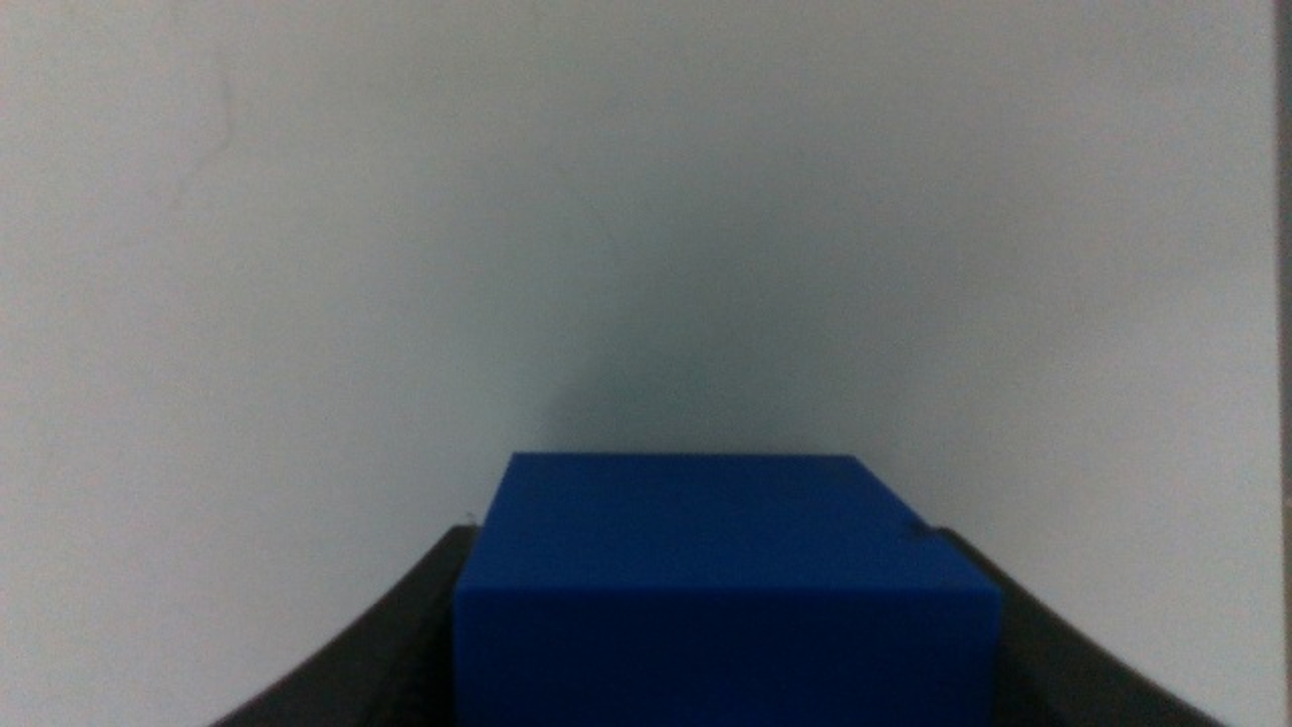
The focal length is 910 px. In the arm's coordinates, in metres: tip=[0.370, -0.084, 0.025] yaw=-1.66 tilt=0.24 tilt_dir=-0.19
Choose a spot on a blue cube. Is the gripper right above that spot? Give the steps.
Blue cube: pixel (721, 586)
Where the gripper would land: (697, 605)
Offset right in the picture ≈ 0.001 m
Offset up in the picture ≈ 0.010 m
Picture right, in the arm's axes = (cos(yaw), sin(yaw)) = (cos(-1.66), sin(-1.66)) = (-0.089, -0.996)
Picture up, in the arm's axes = (-sin(yaw), cos(yaw)) = (0.996, -0.089)
Move = offset right × picture right + offset up × picture up = 0.001 × (-0.089, -0.996) + 0.010 × (0.996, -0.089) = (0.010, -0.002) m
New position = tip + move = (0.370, -0.084) + (0.010, -0.002) = (0.380, -0.086) m
Distance to move = √(0.010² + (-0.002)²) = 0.010 m
Lined up (within 0.02 m)? 0.010 < 0.02, so yes
